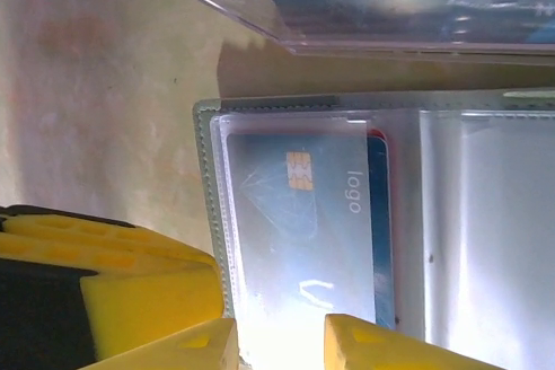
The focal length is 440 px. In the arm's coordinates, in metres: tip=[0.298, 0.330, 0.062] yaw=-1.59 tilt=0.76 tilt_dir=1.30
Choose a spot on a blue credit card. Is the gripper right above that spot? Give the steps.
Blue credit card: pixel (310, 193)
Where the gripper would land: (368, 275)
Error right in the picture ≈ -0.018 m
Error up in the picture ≈ 0.020 m
Picture right, in the arm's axes = (cos(yaw), sin(yaw)) = (cos(-1.59), sin(-1.59)) = (-0.019, -1.000)
Picture up, in the arm's axes = (-sin(yaw), cos(yaw)) = (1.000, -0.019)
Move = error right * picture right + error up * picture up = -0.018 * (-0.019, -1.000) + 0.020 * (1.000, -0.019) = (0.020, 0.018) m
New position = tip + move = (0.298, 0.330) + (0.020, 0.018) = (0.318, 0.348) m
Distance to move = sqrt(0.020^2 + 0.018^2) = 0.027 m
Lined up (within 0.02 m)? 0.027 >= 0.02, so no
